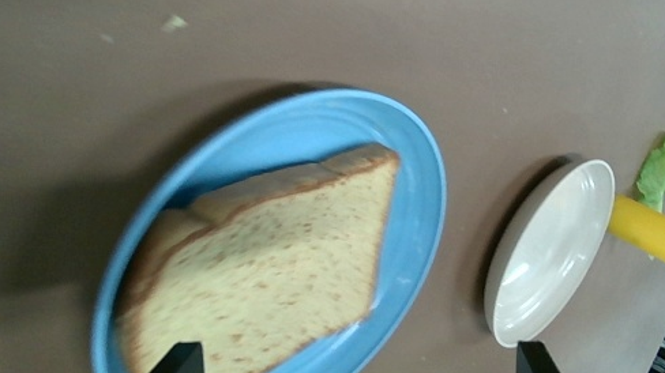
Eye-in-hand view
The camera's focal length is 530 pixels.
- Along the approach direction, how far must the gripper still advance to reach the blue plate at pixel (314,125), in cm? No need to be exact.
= 10
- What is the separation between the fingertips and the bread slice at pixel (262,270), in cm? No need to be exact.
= 10
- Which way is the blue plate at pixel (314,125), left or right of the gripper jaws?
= left
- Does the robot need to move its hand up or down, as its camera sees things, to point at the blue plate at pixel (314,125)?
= up
